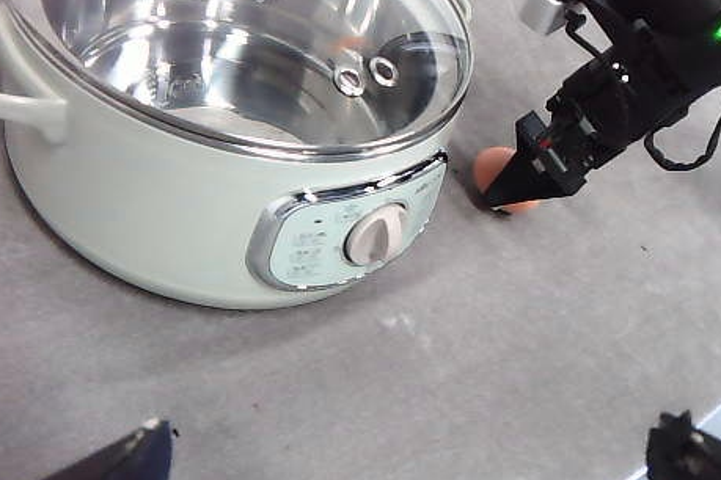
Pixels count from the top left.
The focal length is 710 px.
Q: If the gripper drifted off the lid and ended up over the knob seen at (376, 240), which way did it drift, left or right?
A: right
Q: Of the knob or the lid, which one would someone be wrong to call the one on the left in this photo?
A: the knob
